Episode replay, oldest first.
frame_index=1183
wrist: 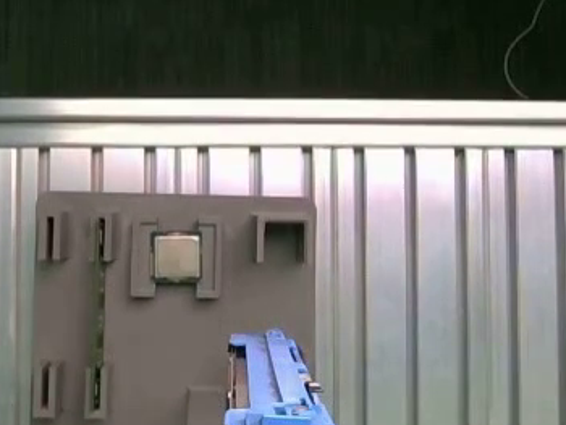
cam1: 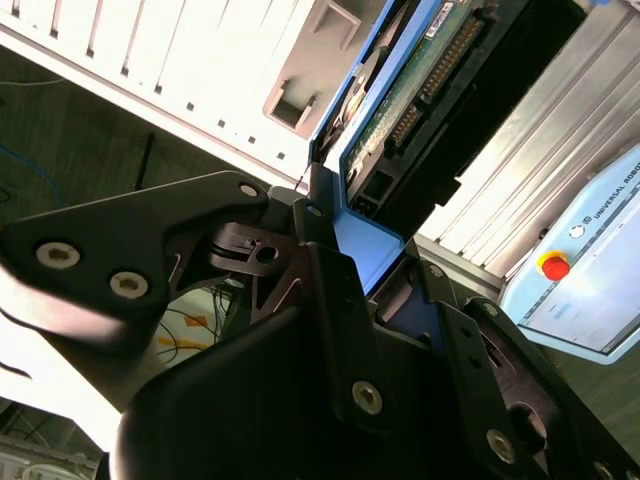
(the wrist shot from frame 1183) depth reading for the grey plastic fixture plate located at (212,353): 47cm
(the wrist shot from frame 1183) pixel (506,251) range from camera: 50cm
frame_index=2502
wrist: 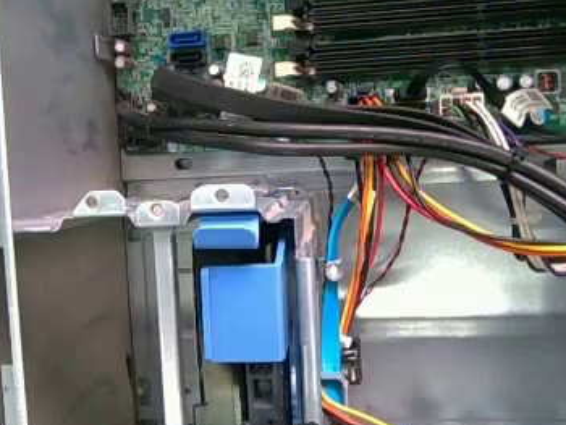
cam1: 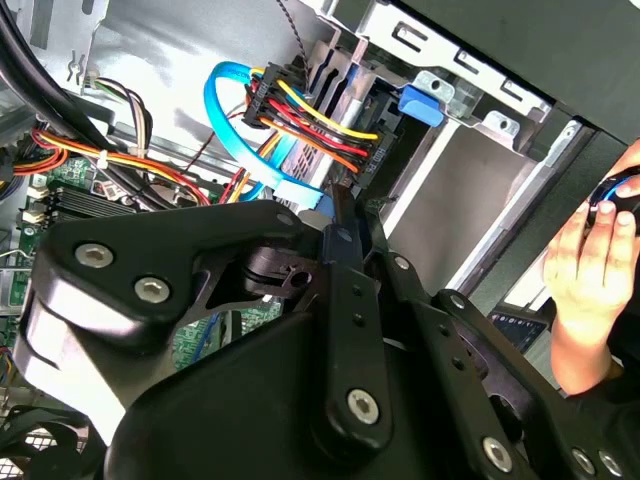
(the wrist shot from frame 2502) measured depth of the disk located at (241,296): 17cm
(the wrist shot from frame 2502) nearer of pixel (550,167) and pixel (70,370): Pixel (70,370)
